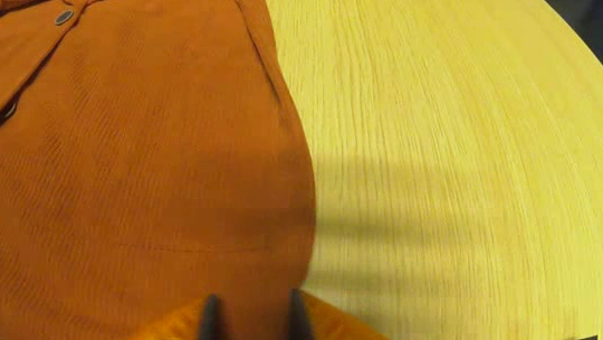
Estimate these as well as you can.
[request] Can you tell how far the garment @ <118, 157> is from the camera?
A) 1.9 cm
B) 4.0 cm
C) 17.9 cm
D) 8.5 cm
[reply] C) 17.9 cm
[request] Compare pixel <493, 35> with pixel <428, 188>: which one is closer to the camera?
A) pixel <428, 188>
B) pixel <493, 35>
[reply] A) pixel <428, 188>
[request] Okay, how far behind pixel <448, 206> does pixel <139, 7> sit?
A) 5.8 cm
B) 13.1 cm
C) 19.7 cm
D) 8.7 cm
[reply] D) 8.7 cm
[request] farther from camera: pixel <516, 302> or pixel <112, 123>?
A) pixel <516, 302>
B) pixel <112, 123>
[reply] B) pixel <112, 123>
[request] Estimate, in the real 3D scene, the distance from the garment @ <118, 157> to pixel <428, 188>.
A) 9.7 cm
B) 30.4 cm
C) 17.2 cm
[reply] C) 17.2 cm
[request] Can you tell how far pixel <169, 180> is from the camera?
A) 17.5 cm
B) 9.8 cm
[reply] A) 17.5 cm
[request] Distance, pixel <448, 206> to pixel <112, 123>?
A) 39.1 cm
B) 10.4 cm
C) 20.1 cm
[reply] C) 20.1 cm
